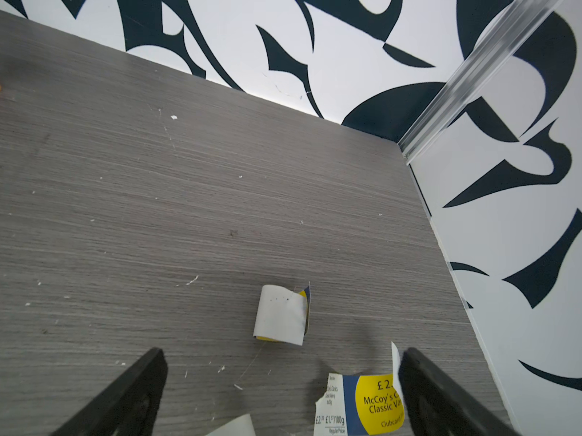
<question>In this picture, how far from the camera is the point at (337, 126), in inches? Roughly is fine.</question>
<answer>roughly 18 in</answer>
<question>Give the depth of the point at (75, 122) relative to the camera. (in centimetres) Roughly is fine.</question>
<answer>roughly 26 cm</answer>
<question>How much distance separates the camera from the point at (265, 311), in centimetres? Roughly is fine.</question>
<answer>roughly 20 cm</answer>
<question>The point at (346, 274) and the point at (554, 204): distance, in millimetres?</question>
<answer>roughly 283 mm</answer>
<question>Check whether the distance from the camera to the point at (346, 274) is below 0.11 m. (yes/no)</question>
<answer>no</answer>
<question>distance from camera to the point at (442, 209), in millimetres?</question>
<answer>roughly 464 mm</answer>
